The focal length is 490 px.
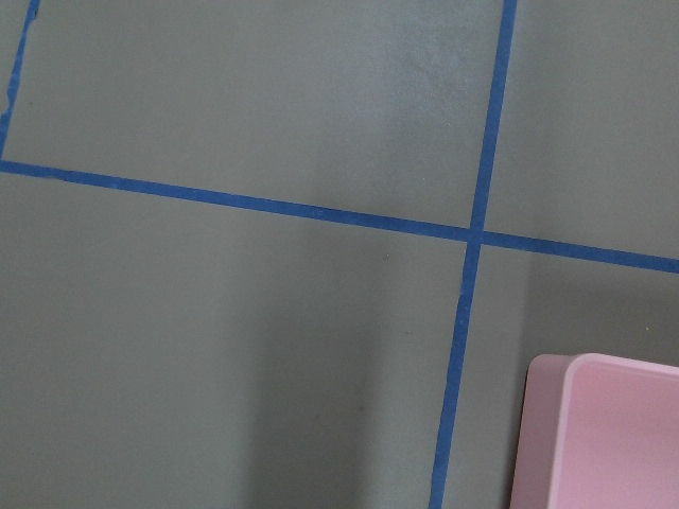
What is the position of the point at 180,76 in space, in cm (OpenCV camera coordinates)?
(-13.2, -14.5, 40.4)

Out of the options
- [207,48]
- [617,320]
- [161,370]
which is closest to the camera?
[617,320]

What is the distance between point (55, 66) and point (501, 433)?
465mm

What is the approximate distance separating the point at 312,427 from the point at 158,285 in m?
0.162

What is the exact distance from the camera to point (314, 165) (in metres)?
0.384

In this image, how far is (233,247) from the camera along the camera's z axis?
38.3 cm

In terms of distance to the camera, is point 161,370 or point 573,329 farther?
point 161,370

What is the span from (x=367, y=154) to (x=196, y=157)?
0.137 metres

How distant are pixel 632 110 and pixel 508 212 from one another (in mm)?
119

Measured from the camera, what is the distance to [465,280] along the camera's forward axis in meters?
0.362

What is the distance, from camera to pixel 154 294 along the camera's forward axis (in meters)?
0.386

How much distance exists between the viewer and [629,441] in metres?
0.337

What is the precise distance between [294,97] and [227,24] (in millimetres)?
86

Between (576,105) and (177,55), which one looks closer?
(576,105)

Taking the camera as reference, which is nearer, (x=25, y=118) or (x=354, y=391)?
(x=354, y=391)

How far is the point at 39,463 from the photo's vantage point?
381 mm

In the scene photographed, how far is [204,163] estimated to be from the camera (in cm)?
39.4

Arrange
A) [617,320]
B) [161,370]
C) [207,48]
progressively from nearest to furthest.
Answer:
[617,320]
[161,370]
[207,48]

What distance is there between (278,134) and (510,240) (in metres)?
0.196

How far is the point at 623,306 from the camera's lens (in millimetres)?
349

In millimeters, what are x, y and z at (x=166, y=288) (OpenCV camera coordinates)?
(-137, 28, 386)

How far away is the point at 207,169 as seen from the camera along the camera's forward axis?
1.289 feet

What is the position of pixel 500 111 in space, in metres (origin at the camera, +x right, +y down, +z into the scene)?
(0.121, -0.107, 0.372)
